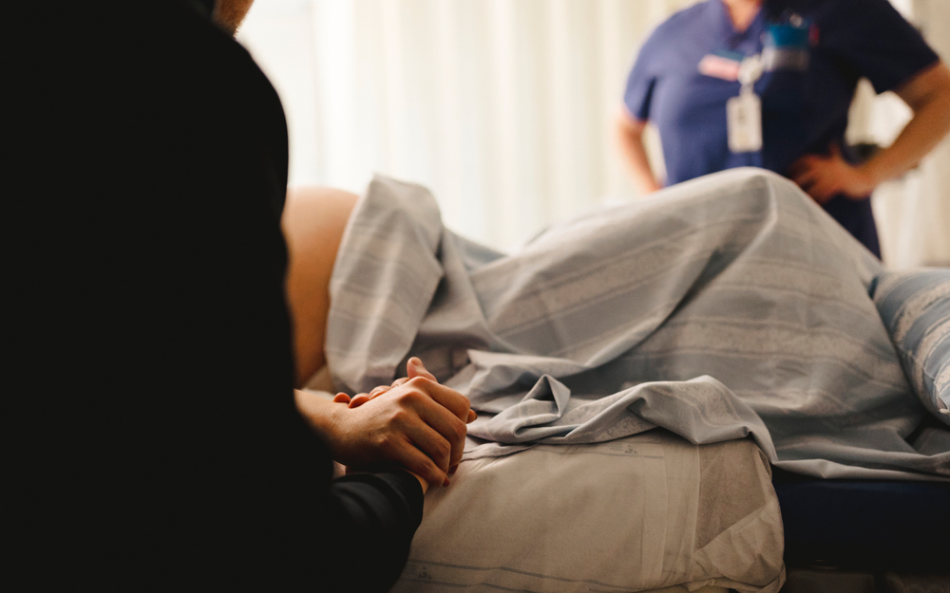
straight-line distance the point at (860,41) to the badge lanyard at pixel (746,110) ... 21.5 centimeters
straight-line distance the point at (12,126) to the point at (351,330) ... 56.1 centimeters
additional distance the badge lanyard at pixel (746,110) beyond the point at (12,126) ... 94.3 centimeters
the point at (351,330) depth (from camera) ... 107.2 centimeters
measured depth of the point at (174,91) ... 57.5 centimeters
